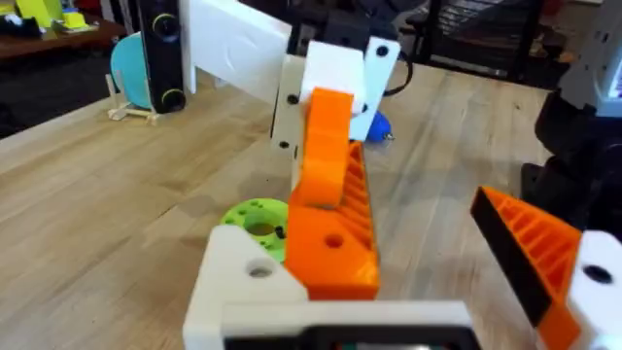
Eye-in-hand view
**Which has the larger depth value, the spot at (74,70) or the wedge at (330,208)?**
The spot at (74,70).

**camera to the spot at (487,50) distance pls
Round it.**
1.75 meters.

**The spot at (197,193) and the spot at (526,227): which of them is farther from the lens?**
The spot at (197,193).

**Checking: how far is the spot at (158,323) from my camera right now? Round it.**
0.30 meters.

**How far is the spot at (208,271) from where the picture was taken? Round it.**
0.13 meters.

